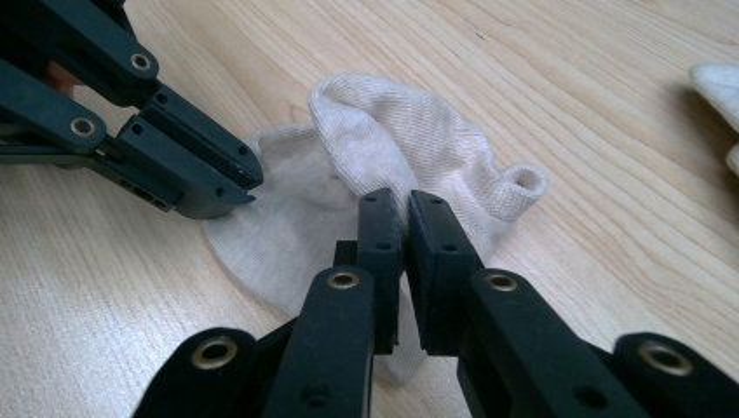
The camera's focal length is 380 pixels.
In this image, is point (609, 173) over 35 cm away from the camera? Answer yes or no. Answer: no
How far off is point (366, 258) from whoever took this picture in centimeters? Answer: 7.3 cm
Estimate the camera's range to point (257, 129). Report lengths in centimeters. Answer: 15.5 cm
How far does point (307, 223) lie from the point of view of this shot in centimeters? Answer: 12.2 cm
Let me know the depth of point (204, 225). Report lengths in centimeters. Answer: 13.1 cm
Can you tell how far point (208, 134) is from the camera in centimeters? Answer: 11.5 cm
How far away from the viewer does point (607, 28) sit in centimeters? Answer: 20.8 cm
